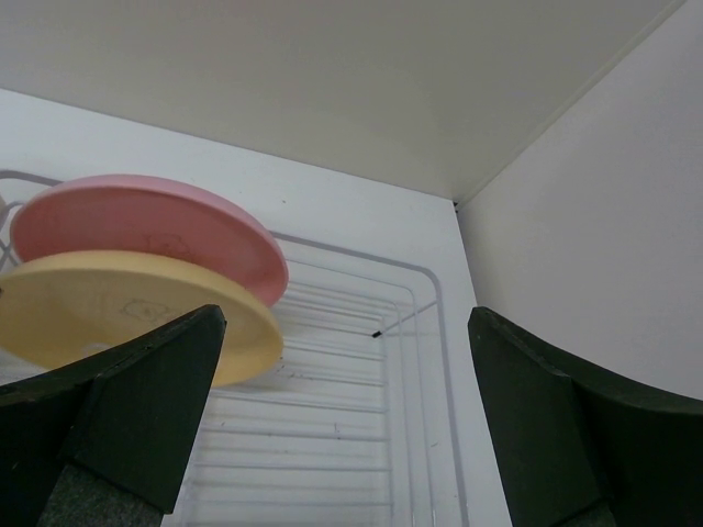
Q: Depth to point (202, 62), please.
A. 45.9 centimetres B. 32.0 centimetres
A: A. 45.9 centimetres
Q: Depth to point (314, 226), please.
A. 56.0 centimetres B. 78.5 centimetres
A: A. 56.0 centimetres
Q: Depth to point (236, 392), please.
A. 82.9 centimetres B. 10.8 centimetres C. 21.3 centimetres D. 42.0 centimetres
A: D. 42.0 centimetres
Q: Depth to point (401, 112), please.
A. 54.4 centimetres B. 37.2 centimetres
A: A. 54.4 centimetres
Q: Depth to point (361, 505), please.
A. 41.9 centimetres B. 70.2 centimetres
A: A. 41.9 centimetres
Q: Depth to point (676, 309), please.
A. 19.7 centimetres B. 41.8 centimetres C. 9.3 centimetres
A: B. 41.8 centimetres
